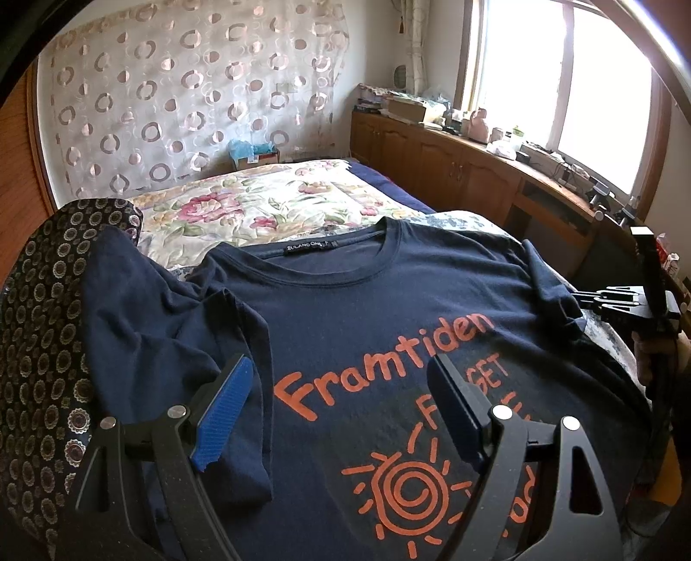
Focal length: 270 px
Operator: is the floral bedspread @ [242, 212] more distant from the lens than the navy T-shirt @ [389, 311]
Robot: Yes.
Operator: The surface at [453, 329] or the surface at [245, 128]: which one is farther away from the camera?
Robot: The surface at [245, 128].
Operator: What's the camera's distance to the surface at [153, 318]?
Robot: 162 millimeters.
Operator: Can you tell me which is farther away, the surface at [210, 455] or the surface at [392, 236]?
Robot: The surface at [392, 236].
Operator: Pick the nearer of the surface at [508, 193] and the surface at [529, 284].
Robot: The surface at [529, 284].
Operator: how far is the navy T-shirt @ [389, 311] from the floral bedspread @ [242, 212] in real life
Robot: 826 millimeters.
